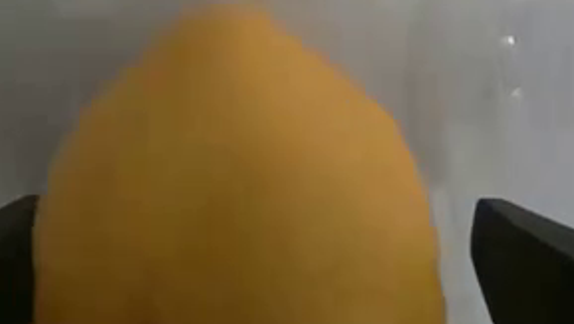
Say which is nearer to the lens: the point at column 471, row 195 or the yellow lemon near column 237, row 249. Closer: the yellow lemon near column 237, row 249
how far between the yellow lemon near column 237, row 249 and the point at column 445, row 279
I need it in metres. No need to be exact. It comes to 0.07 m.
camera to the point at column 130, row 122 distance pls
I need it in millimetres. Approximately 87 mm.
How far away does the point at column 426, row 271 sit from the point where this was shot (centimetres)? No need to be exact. Around 9 cm.
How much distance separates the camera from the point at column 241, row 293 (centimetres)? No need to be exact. I'd say 8 cm.
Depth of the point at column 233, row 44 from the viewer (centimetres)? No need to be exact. About 9 cm.
